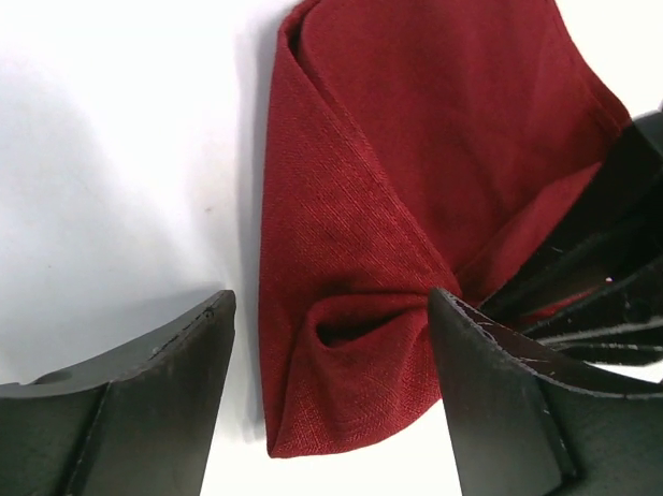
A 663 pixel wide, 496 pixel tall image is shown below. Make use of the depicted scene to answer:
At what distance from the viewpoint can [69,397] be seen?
0.058 meters

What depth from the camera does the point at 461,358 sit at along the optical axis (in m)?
0.110

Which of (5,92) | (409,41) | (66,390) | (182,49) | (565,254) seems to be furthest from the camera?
(409,41)

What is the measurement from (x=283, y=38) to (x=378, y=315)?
11.0 centimetres

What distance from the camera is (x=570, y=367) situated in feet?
0.257

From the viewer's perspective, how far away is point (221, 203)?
5.88 inches

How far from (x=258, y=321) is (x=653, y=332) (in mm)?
154

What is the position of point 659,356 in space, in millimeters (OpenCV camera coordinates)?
(138, 46, 172)

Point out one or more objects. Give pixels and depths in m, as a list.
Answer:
- napkin (363, 311): 0.161 m

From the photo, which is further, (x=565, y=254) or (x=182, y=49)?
(x=565, y=254)

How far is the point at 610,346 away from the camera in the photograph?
0.557 feet

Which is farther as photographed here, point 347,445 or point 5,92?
point 347,445

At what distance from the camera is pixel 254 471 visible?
157 millimetres

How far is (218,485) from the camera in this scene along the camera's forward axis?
149 mm

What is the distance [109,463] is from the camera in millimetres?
67

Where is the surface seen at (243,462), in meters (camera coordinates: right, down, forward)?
(-0.033, 0.080, 0.154)

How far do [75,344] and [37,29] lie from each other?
0.304 ft

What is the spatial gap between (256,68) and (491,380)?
13.3 cm
